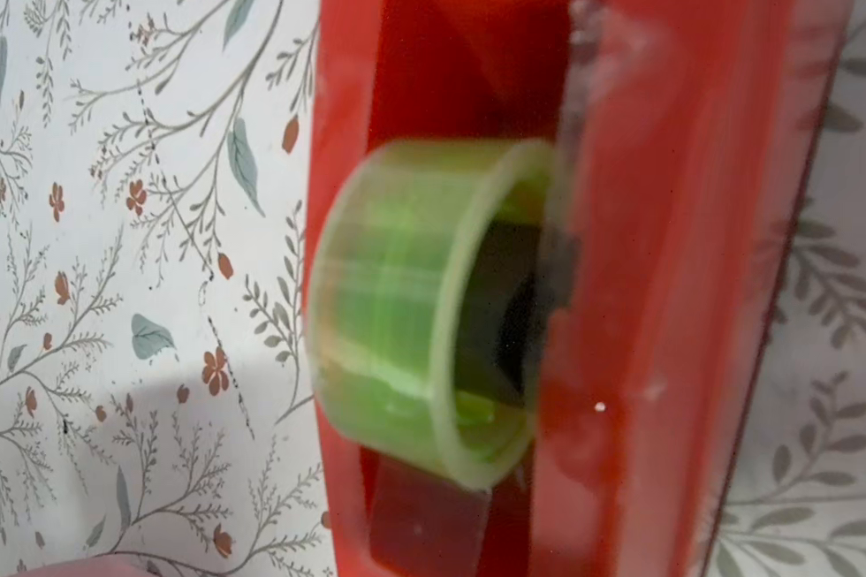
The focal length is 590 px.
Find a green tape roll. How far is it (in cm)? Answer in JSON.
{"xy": [417, 314], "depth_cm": 6.4}
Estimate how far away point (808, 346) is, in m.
0.11
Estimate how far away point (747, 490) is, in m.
0.11
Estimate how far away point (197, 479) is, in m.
0.23
